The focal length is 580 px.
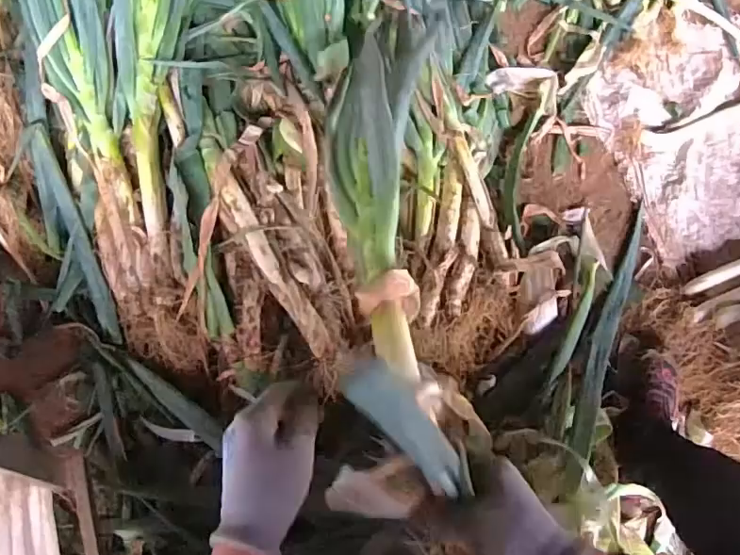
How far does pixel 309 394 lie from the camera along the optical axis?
0.432 m

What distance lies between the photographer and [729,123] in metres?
1.030

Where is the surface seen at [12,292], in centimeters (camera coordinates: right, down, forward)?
(-57.2, 2.7, 80.0)

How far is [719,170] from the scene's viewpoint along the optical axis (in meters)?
0.984

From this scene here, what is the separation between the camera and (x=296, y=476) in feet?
1.233

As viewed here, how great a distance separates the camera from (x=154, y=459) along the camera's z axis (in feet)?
2.436

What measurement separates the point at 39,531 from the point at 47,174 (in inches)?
20.91

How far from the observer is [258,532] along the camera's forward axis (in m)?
0.347

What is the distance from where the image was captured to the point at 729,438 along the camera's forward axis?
2.277ft

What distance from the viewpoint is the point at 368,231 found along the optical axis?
517mm

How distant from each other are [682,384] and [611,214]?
1.023 ft

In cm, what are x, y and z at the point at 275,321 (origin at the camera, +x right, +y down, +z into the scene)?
(-12.1, 5.5, 73.3)

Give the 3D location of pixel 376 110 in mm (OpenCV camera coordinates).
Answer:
(7, -180, 609)

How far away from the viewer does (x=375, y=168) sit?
21.47 inches
